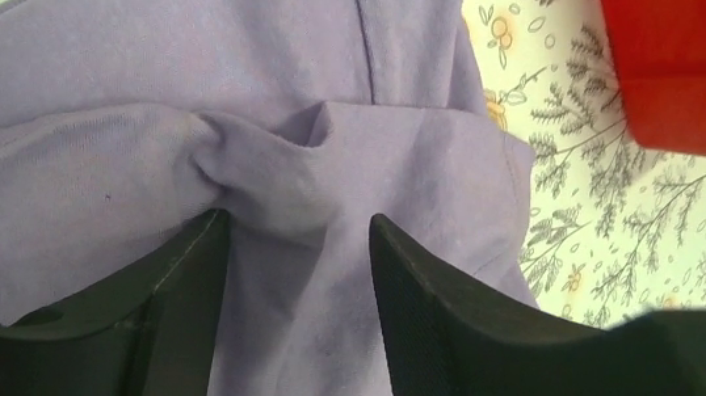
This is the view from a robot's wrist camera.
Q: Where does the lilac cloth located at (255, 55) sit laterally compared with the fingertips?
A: 1.2 centimeters to the left
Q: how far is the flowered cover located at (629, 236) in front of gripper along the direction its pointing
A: approx. 5.8 centimeters
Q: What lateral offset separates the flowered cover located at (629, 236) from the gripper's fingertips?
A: 17.3 centimeters to the right
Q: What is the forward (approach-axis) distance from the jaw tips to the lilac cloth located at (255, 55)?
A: approx. 3.7 centimeters
